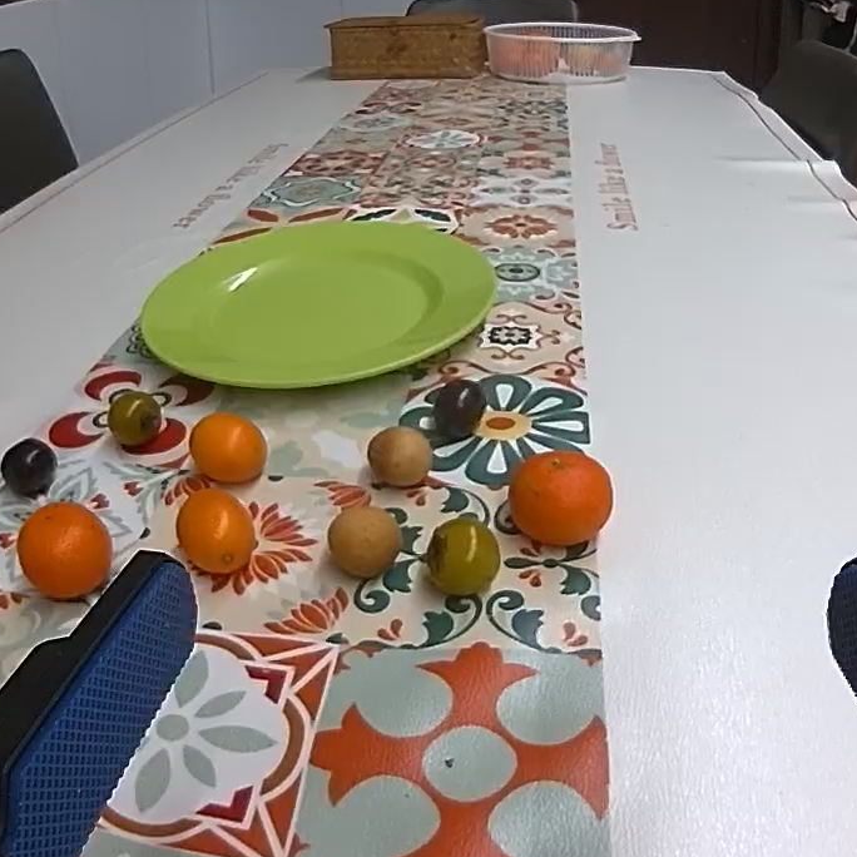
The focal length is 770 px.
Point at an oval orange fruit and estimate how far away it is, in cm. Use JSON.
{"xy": [560, 496], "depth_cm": 29.1}
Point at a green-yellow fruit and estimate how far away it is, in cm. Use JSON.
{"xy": [462, 559], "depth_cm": 26.9}
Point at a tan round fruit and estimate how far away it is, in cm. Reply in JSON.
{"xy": [365, 536], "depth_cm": 27.9}
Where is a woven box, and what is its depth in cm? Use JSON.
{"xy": [386, 44], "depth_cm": 123.9}
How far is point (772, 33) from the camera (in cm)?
245.5
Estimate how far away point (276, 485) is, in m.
0.334
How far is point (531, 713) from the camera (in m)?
0.232
